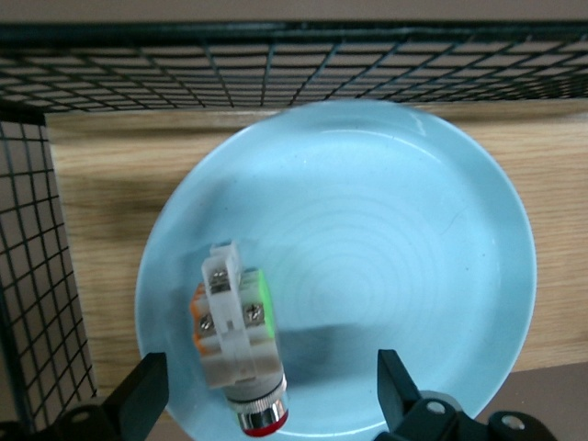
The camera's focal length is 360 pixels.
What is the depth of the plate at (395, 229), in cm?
16.4
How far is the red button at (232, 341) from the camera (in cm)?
13.9
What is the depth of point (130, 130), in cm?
14.9
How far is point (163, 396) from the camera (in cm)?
14.6
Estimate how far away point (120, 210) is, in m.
0.156
